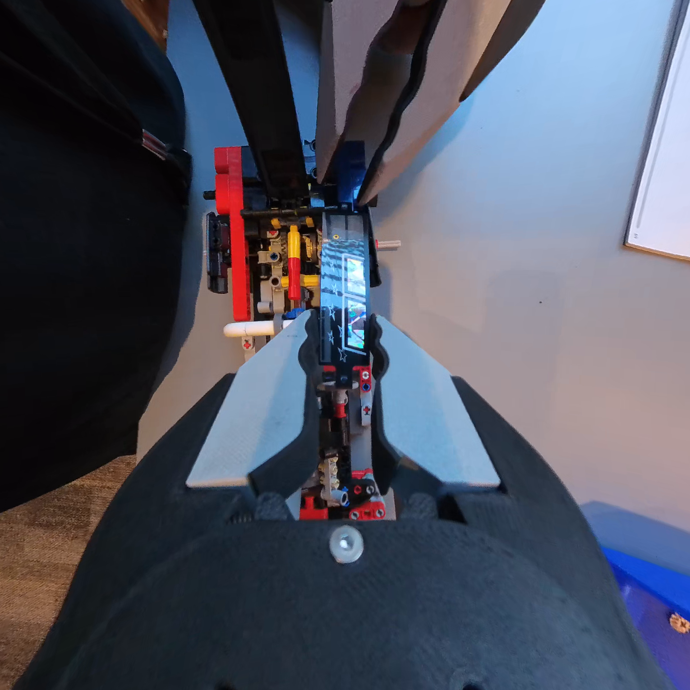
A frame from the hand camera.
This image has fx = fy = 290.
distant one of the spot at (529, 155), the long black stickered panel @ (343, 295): the spot at (529, 155)
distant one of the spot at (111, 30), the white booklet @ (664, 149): the white booklet @ (664, 149)
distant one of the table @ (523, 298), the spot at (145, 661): the table @ (523, 298)
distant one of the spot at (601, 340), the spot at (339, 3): the spot at (601, 340)
